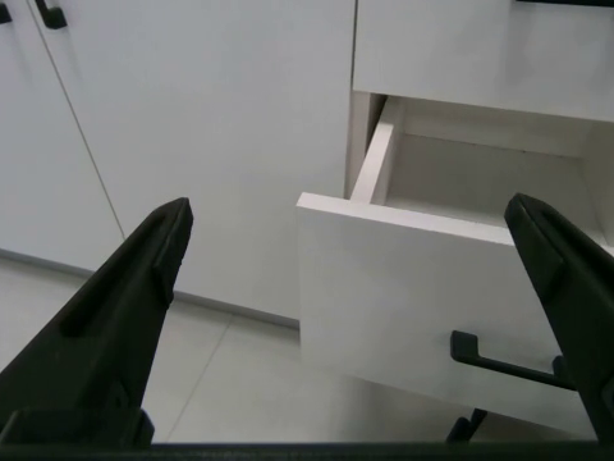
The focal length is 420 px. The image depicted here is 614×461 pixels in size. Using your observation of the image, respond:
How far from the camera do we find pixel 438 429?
67.5 cm

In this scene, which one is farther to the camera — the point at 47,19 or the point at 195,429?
the point at 195,429

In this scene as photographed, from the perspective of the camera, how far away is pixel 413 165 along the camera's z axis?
2.099ft

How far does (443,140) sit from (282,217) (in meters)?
0.31

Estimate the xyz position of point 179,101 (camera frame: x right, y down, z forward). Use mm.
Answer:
(-157, -158, 521)

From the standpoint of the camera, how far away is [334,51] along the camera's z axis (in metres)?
0.43

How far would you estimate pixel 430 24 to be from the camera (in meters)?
0.39

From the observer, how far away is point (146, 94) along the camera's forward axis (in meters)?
0.53

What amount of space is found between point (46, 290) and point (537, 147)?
99.2 cm

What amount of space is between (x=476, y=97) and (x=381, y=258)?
0.700ft

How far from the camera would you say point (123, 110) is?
55.4 cm

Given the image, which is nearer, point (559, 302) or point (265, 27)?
point (559, 302)

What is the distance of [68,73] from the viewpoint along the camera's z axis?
1.787 ft

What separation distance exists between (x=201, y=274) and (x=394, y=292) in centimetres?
45.0

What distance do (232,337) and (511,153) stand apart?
23.41 inches

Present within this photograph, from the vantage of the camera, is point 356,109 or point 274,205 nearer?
point 356,109

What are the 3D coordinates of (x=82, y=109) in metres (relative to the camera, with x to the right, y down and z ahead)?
(-0.303, -0.163, 0.573)

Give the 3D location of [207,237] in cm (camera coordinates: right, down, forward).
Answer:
(-15.4, 1.1, 65.7)

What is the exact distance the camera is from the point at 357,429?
2.230ft

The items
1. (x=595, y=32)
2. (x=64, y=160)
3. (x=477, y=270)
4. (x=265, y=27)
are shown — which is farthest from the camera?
(x=64, y=160)

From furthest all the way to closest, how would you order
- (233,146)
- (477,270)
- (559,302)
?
(233,146) → (477,270) → (559,302)

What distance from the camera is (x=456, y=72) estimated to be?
40.9 cm

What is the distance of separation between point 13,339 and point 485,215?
886 millimetres
